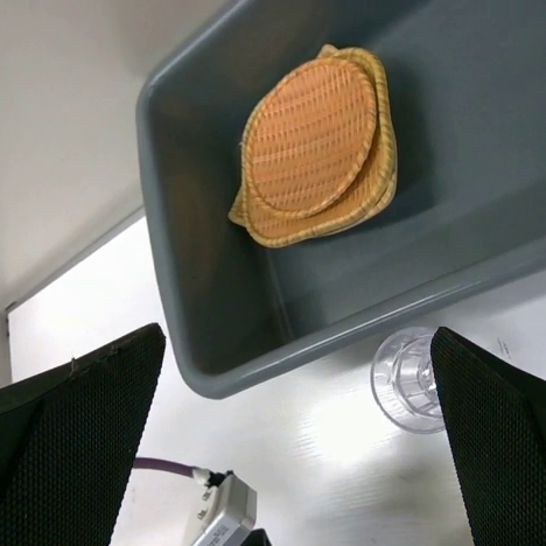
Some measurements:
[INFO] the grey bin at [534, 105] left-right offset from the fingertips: 21.1 cm to the right
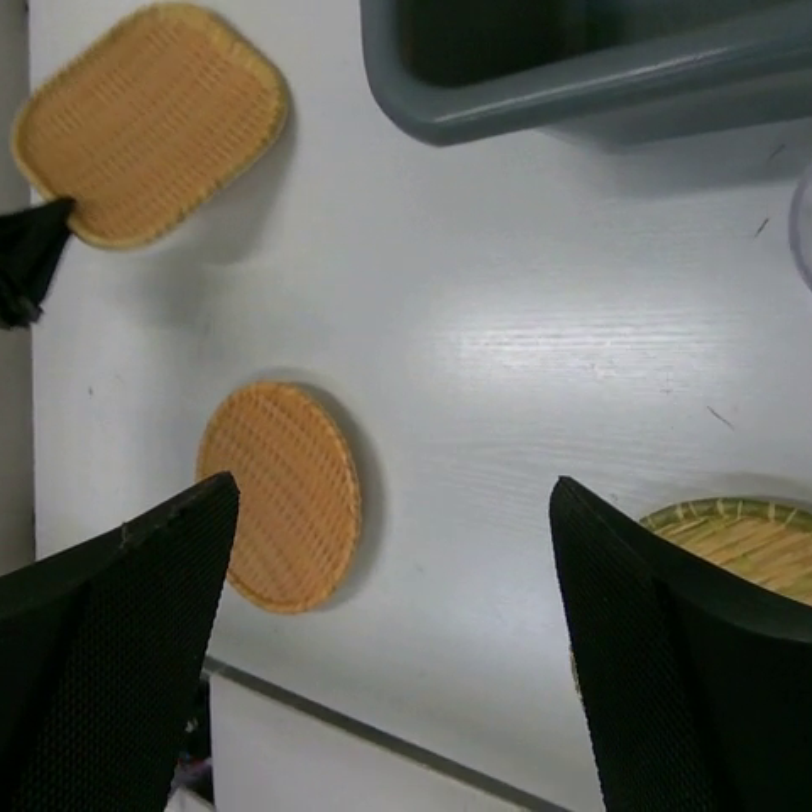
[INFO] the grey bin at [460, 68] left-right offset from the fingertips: 2.4 cm to the right
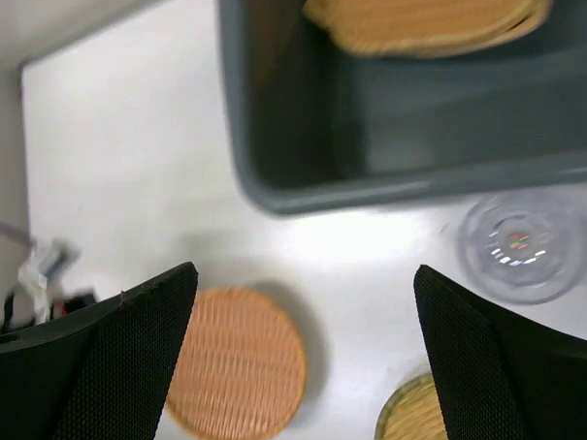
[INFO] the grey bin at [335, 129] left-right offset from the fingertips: 2.1 cm to the right
